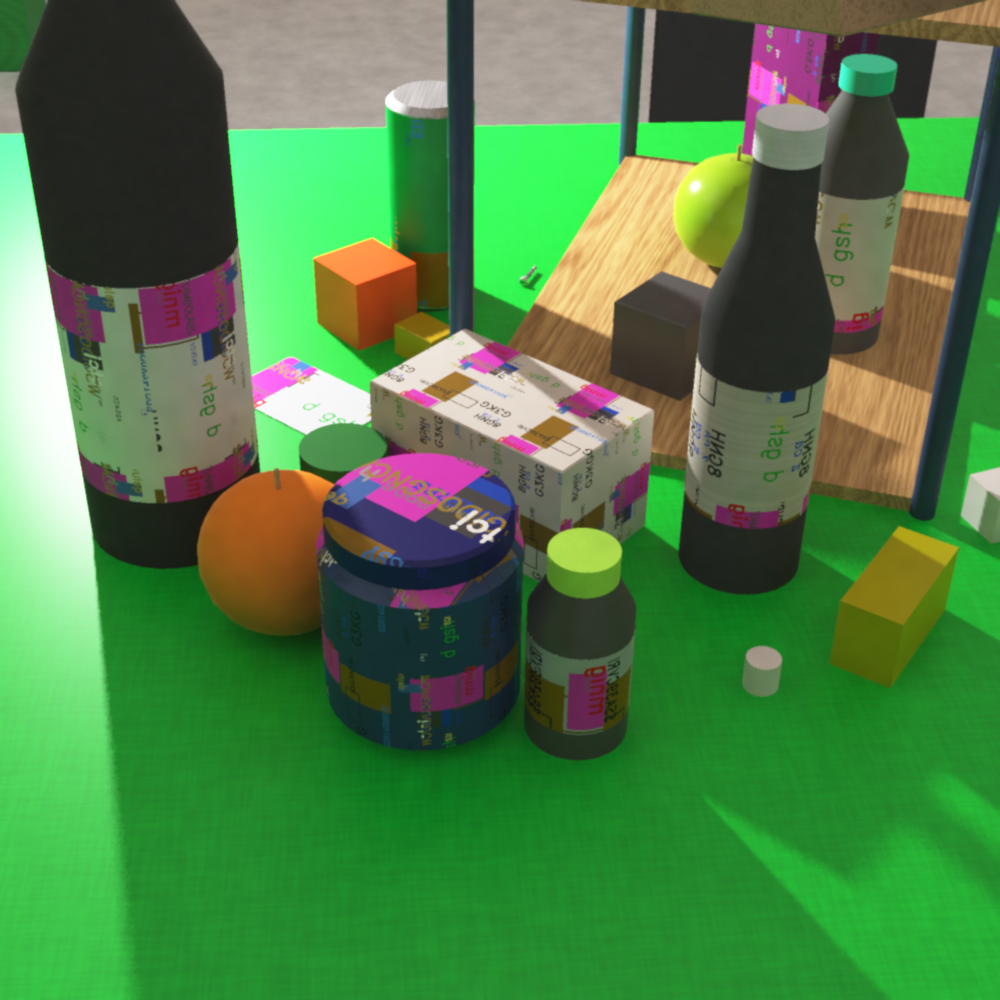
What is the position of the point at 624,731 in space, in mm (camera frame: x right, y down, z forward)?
(54, 100, 680)

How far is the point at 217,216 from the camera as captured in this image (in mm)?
695

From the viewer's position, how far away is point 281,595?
0.695 meters

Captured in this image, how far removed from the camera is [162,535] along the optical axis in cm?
76.5

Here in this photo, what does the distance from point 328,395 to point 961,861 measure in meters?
0.449

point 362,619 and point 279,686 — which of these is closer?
point 362,619

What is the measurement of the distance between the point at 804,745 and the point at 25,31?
3.129 m

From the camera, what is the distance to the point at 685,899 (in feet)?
2.003

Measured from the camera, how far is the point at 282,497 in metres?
0.703

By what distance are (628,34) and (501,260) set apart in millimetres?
208

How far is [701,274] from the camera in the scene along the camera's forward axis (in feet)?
3.356

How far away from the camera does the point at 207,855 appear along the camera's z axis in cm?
62.6

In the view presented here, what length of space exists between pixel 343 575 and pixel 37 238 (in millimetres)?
549

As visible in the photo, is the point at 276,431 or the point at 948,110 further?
the point at 948,110

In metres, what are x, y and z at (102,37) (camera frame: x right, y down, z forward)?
(-0.161, -0.188, 0.638)

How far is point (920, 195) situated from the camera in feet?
3.697

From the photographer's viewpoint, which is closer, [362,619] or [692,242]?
[362,619]
